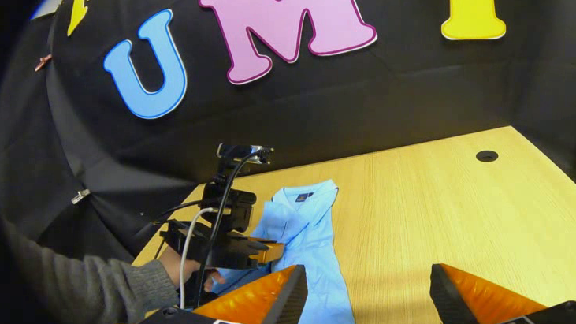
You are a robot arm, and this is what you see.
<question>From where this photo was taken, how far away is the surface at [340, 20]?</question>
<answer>The surface at [340, 20] sits about 46.3 cm away.</answer>
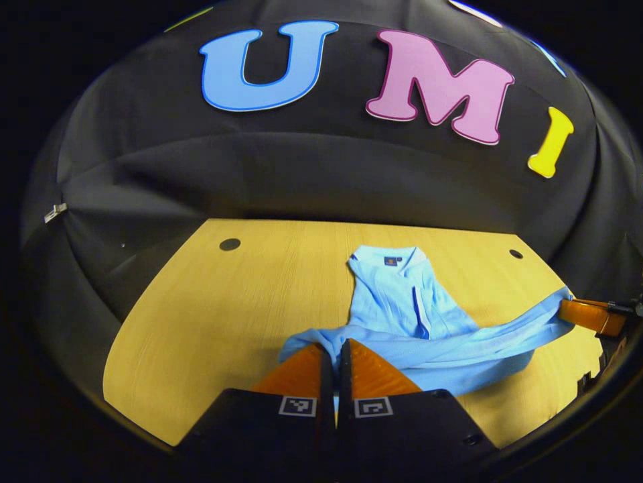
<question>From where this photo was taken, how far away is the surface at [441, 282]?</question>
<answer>The surface at [441, 282] sits about 39.7 cm away.</answer>
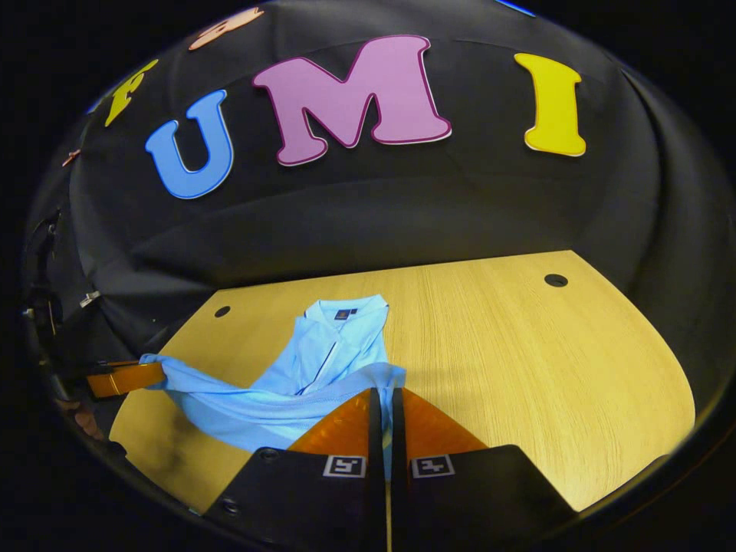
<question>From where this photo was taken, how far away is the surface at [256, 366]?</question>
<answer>The surface at [256, 366] sits about 38.4 cm away.</answer>
